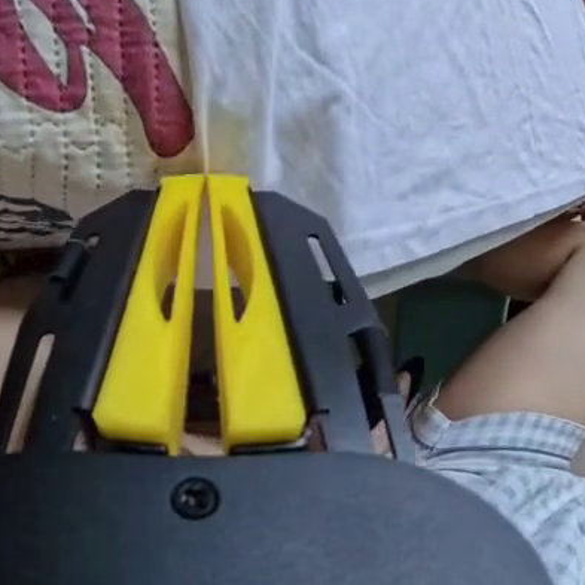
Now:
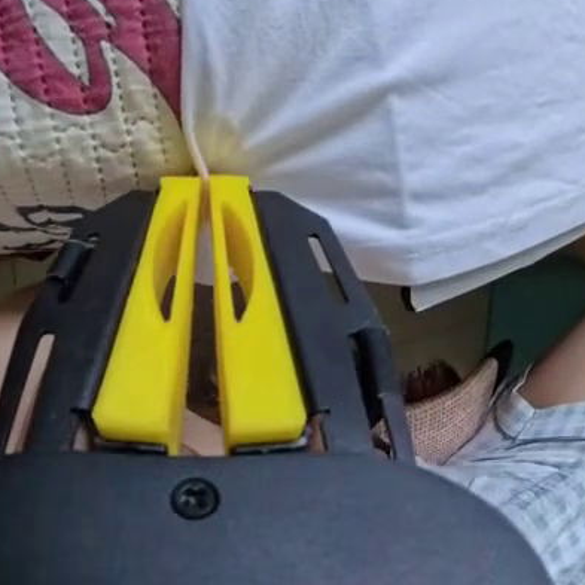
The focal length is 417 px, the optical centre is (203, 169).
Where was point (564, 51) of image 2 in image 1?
[477, 84]
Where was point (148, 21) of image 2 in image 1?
[125, 32]
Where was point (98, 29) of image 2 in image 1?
[80, 33]
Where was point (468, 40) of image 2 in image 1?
[394, 70]
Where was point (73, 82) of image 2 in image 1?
[52, 80]
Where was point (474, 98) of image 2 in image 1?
[398, 120]
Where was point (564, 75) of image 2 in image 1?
[476, 104]
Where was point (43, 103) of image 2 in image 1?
[22, 96]
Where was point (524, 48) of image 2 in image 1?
[442, 80]
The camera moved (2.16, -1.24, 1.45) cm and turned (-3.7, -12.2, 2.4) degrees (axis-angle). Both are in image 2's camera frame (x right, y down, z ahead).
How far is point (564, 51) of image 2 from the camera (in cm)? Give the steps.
In image 1: (477, 84)
Lens distortion: too large to triangulate
Depth ≈ 18.9 cm
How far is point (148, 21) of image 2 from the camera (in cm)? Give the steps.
In image 1: (125, 32)
Lens distortion: too large to triangulate
Depth ≈ 15.6 cm
